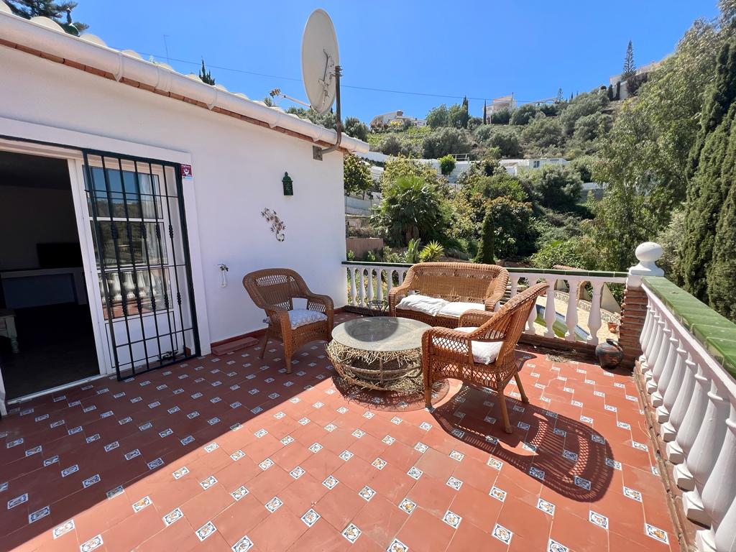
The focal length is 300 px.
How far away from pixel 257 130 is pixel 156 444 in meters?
3.85

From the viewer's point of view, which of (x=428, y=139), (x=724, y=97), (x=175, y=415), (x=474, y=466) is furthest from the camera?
(x=428, y=139)

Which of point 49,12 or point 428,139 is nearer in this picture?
point 49,12

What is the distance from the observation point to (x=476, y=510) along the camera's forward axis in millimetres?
1621

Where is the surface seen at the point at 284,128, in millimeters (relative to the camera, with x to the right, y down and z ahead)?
(-1159, -2045, 4137)

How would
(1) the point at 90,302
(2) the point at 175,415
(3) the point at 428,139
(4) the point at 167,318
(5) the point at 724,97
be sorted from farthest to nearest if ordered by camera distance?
(3) the point at 428,139, (5) the point at 724,97, (4) the point at 167,318, (1) the point at 90,302, (2) the point at 175,415

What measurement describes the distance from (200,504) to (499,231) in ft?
66.8

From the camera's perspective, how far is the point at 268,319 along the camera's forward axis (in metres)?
4.08

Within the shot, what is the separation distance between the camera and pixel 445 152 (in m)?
38.0

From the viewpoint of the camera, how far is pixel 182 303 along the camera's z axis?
3791 millimetres

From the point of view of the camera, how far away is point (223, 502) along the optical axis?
170 centimetres

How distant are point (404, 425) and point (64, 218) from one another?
9.59 meters

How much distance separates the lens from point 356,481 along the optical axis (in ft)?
6.01

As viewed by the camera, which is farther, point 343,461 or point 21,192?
point 21,192

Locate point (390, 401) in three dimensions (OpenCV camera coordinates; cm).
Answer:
(21, 114, 272)

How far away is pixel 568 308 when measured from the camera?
11.6ft

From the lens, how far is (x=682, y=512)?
1411 millimetres

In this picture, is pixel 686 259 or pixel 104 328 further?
pixel 686 259

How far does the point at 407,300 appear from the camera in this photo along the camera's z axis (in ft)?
13.5

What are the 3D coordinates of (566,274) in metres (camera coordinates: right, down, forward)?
(2.32, -0.02, 3.50)

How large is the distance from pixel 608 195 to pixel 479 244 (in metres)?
6.18

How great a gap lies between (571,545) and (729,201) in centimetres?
696

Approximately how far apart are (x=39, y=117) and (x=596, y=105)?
59.0 metres
